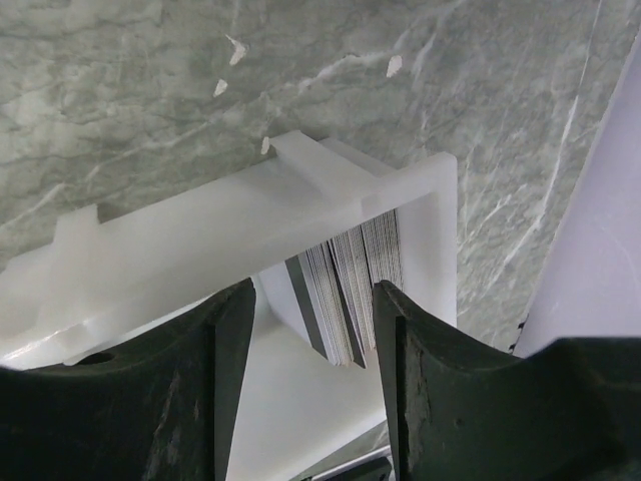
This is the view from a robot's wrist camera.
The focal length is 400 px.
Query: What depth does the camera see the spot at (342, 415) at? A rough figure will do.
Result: ~18cm
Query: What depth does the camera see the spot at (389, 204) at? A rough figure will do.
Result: ~13cm
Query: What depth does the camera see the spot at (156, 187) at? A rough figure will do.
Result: ~17cm
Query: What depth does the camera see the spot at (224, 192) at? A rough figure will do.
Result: ~16cm
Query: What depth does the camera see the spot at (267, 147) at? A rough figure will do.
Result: ~18cm
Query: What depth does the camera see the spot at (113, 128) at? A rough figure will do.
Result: ~15cm
